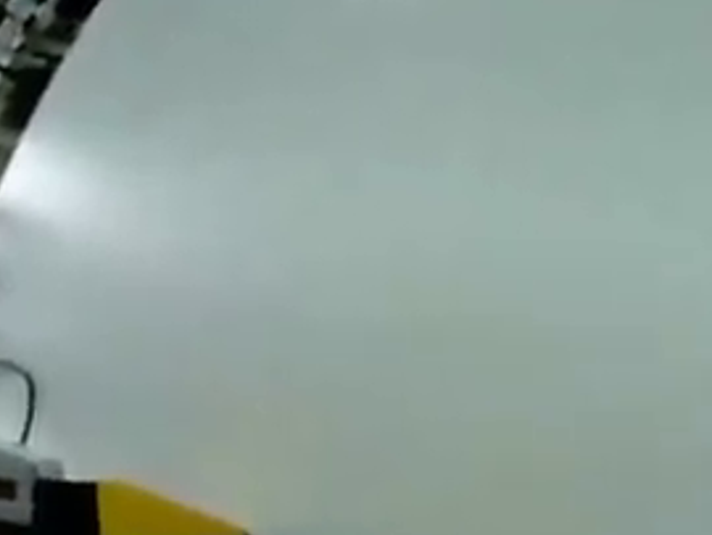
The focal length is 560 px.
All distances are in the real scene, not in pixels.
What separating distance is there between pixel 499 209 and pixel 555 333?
0.138ft

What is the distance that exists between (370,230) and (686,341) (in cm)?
10.6

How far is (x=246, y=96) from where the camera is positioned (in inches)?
10.97

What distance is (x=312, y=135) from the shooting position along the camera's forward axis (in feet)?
0.74

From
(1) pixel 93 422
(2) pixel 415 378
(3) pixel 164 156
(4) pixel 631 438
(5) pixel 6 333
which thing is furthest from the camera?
(5) pixel 6 333

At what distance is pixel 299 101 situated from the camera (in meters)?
0.24

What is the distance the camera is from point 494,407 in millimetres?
135

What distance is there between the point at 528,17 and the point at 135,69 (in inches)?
14.20

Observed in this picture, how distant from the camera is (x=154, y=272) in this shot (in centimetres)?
26.8

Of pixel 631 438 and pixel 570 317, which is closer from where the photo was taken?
pixel 631 438

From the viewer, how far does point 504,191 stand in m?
0.16

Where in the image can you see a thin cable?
(30,383)

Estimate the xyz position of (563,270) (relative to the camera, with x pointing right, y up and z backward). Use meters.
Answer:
(0.053, 0.001, -0.138)

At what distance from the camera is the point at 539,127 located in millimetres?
160

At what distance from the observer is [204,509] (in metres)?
0.18

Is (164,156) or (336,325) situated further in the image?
(164,156)

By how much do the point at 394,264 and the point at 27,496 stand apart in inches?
5.21

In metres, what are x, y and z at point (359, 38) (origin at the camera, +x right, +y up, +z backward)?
(0.001, 0.104, -0.237)
